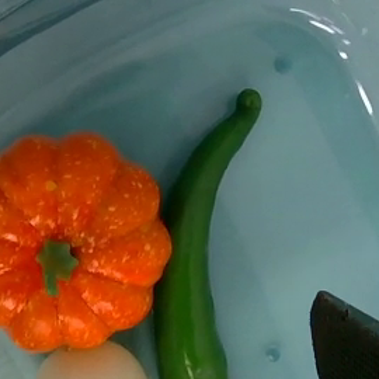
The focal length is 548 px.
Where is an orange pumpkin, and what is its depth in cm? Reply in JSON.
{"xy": [58, 243], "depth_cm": 18.3}
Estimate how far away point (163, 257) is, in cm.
19.9
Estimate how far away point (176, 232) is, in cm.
22.5
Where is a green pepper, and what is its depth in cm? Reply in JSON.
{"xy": [194, 320], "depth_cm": 22.2}
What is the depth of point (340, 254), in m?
0.257
